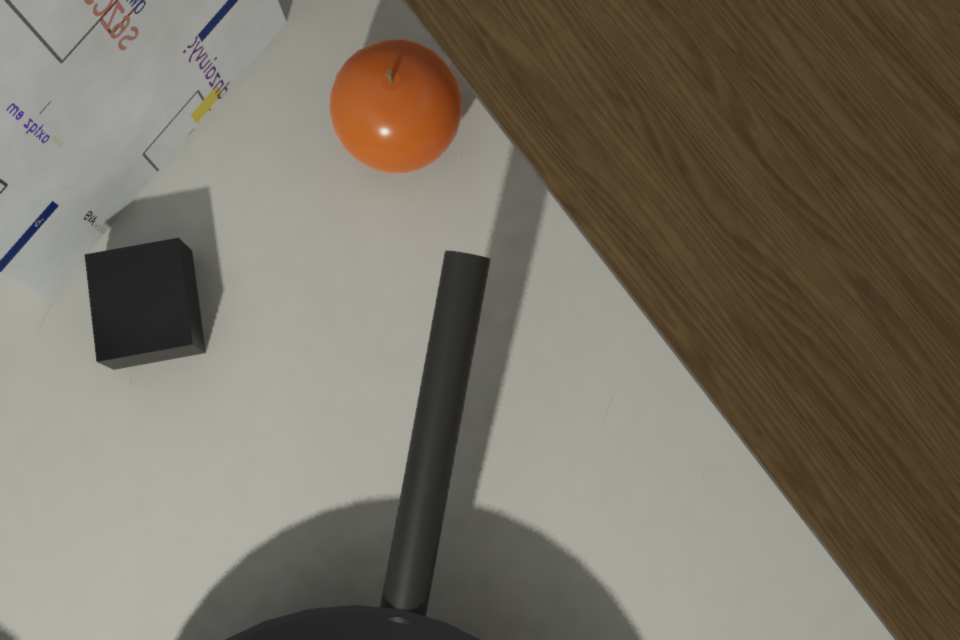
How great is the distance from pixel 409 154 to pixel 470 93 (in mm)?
74

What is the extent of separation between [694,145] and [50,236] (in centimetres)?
104.0

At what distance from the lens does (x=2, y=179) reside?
17.97 inches

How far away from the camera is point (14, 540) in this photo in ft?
1.74

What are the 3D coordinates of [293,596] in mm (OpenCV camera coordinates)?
(-93, 138, 525)

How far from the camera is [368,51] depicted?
1.719ft

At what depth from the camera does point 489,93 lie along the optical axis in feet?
4.68

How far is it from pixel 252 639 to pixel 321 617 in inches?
1.30

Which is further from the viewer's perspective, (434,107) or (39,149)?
(434,107)

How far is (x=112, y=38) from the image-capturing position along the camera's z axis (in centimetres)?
46.0

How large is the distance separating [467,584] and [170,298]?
20.8 centimetres

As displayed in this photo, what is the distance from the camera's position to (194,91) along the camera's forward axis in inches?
21.64

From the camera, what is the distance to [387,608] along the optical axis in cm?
48.0

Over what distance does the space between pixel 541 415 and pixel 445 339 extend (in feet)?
0.29

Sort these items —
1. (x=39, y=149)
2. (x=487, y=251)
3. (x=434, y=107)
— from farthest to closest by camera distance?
1. (x=487, y=251)
2. (x=434, y=107)
3. (x=39, y=149)

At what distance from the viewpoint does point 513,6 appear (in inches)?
57.22

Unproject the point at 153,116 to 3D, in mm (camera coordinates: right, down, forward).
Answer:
(-165, -103, 530)

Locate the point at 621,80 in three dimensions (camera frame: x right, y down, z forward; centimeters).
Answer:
(19.3, -32.6, 143.0)

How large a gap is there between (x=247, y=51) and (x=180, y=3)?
0.277ft

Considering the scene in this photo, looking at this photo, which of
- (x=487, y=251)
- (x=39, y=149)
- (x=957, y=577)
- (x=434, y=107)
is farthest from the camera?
(x=957, y=577)

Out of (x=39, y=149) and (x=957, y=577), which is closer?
(x=39, y=149)

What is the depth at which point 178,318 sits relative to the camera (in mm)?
529

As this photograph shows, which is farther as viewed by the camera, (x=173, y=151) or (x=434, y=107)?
(x=173, y=151)
